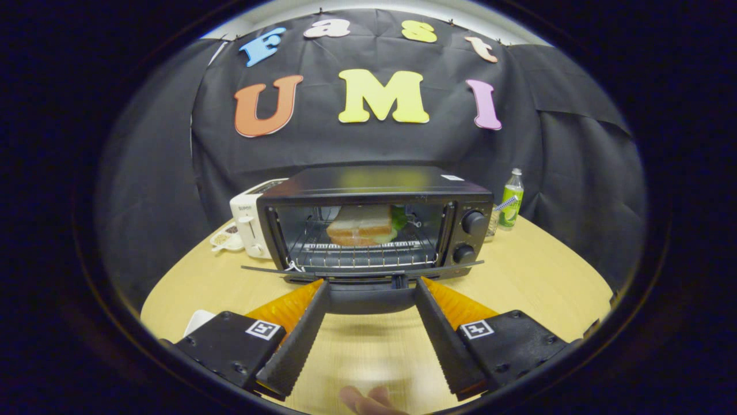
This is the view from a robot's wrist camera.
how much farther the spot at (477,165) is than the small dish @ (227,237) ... 33.6 centimeters
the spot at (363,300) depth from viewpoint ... 13.8 centimeters
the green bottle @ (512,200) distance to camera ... 40.2 centimeters
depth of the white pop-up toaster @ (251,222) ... 31.6 centimeters
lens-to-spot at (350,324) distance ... 21.2 centimeters
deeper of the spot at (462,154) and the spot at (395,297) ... the spot at (462,154)
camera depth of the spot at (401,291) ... 14.0 centimeters
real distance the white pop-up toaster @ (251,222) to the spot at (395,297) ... 31.9 centimeters
